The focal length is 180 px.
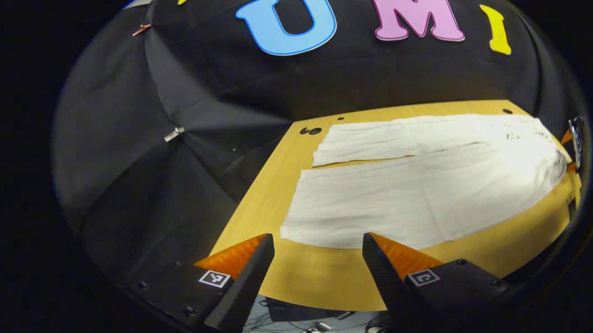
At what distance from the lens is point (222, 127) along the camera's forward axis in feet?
2.501

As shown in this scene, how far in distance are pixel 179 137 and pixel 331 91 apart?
68.1 cm

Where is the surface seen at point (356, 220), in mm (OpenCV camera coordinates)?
(109, 116, 308)

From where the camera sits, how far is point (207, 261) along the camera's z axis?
0.095m

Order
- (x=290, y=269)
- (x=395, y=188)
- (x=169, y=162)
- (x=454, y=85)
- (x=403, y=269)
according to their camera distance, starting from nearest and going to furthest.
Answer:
1. (x=403, y=269)
2. (x=290, y=269)
3. (x=395, y=188)
4. (x=454, y=85)
5. (x=169, y=162)

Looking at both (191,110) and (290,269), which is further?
(191,110)

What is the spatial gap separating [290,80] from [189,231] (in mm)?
854

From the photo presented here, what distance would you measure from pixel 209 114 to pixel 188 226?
0.580 metres

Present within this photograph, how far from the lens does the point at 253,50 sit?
1.662 ft

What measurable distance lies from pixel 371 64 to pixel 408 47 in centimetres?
16.0

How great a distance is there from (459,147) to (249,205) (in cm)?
59.7

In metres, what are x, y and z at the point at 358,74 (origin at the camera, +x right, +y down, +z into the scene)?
(0.210, -0.368, 0.527)

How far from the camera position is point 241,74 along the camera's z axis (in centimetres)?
60.3

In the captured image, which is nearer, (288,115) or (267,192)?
(267,192)

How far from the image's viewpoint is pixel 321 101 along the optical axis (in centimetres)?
68.0

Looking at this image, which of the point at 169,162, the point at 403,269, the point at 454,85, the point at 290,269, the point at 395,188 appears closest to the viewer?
the point at 403,269

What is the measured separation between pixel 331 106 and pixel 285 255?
637mm

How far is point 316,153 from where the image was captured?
22.04 inches

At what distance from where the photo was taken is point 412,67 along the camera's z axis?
436 millimetres

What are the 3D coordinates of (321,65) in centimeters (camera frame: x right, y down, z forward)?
(7.8, -39.4, 52.7)

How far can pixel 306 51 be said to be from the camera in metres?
0.487

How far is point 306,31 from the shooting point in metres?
0.415

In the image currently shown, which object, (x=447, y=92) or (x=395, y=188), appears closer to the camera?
(x=395, y=188)
